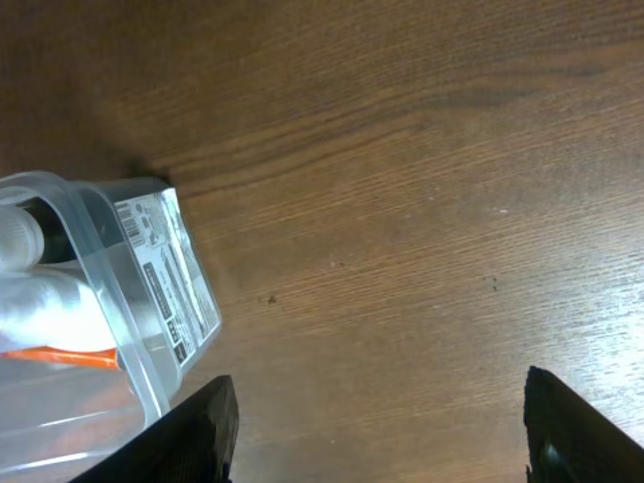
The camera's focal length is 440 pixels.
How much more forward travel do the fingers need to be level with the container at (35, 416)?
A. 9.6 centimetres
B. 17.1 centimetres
B
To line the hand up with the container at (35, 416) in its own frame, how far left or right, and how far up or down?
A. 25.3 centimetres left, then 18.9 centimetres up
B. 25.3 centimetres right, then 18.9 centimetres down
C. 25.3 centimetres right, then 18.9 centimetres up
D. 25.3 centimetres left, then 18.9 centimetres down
D
